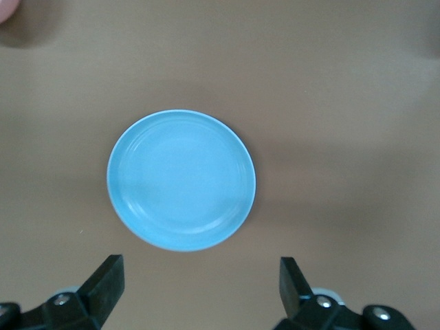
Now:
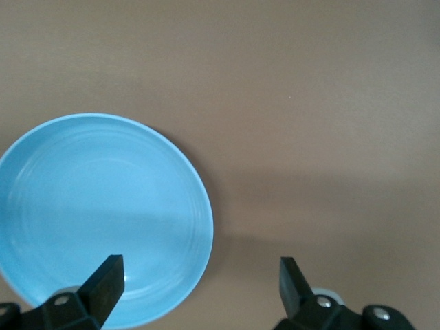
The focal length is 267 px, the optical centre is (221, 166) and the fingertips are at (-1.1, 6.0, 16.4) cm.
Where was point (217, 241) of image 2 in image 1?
[257, 191]
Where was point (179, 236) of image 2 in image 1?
[230, 190]
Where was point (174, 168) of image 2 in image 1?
[227, 143]
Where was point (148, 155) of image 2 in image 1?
[209, 135]
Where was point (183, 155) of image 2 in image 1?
[234, 133]
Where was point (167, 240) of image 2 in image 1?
[222, 193]
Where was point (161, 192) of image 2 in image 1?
[218, 160]
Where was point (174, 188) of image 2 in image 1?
[227, 157]
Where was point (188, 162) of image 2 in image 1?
[237, 138]
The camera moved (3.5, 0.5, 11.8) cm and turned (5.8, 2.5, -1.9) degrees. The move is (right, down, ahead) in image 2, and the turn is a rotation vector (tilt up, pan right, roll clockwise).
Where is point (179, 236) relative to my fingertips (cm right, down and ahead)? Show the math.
In image 1: (230, 190)
Lens distortion: small
Without the rotation = (230, 190) rotated by (-5.8, -2.5, 1.9) degrees = (217, 218)
Disparity in x = 217 - 179 = 38 px
Pixels from centre = 217 - 221 = -4 px
Depth = (focal length * move right - pixels from centre * move ahead) / disparity = (267 * 3.5 - (-4) * 11.8) / 38 = (934.5 - (-47.2)) / 38 = 981.7 / 38 = 25.8 cm
Right of the camera = (x - centre x) * depth / focal length = (179 - 221) * 25.8 / 267 = -4.1 cm
Down from the camera = (y - centre y) * depth / focal length = (236 - 166) * 25.8 / 267 = 6.8 cm
From the fingertips = (right, down, depth) - fingertips = (-4.1, 6.8, 25.8) - (-1.1, 6.0, 16.4) = (-3.0, 0.8, 9.4) cm
Between the fingers? no
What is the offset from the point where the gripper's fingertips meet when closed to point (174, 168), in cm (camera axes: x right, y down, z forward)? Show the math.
In image 1: (227, 143)
Lens distortion: small
Without the rotation = (227, 143) rotated by (-5.8, -2.5, 1.9) degrees = (216, 170)
Disparity in x = 216 - 174 = 42 px
Pixels from centre = 216 - 221 = -5 px
Depth = (focal length * move right - pixels from centre * move ahead) / disparity = (267 * 3.5 - (-5) * 11.8) / 42 = (934.5 - (-59)) / 42 = 993.5 / 42 = 23.7 cm
Right of the camera = (x - centre x) * depth / focal length = (174 - 221) * 23.7 / 267 = -4.2 cm
Down from the camera = (y - centre y) * depth / focal length = (168 - 166) * 23.7 / 267 = 0.2 cm
From the fingertips = (right, down, depth) - fingertips = (-4.2, 0.2, 23.7) - (-1.1, 6.0, 16.4) = (-3.1, -5.8, 7.3) cm
Between the fingers? no
